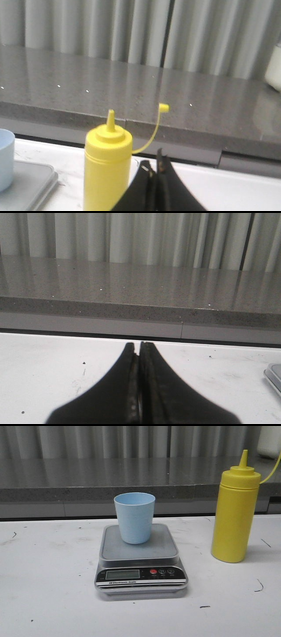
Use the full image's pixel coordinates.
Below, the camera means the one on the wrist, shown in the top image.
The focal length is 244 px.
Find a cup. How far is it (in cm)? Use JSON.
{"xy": [2, 159], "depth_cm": 34.4}
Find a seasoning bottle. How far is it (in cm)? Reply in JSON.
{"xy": [106, 176], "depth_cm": 31.5}
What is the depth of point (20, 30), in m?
1.187
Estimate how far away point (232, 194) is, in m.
0.493
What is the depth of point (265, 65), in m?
1.074
